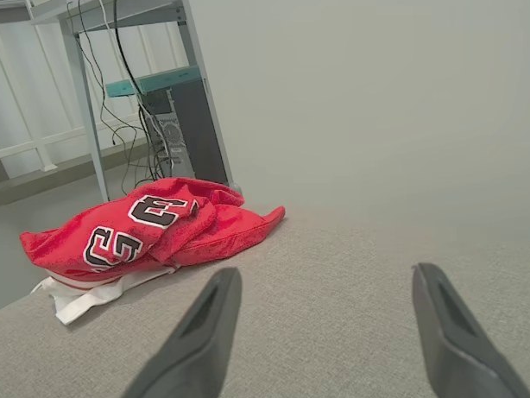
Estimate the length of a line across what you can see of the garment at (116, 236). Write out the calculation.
Physical span ≈ 20.4 cm
Opposite edges: (29, 257), (241, 207)
Span in pixels = √((241 − 29)² + (257 − 207)²) = 218 px
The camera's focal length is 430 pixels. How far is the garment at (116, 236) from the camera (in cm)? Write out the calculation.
Depth = focal length × physical span / span in pixels = 430 × 20.4 / 218 = 40.2 cm
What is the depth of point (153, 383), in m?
0.074
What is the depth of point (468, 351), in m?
0.079
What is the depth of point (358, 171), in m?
0.830
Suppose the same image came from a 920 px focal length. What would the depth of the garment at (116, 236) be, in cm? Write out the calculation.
Depth = focal length × physical span / span in pixels = 920 × 20.4 / 218 = 86.1 cm
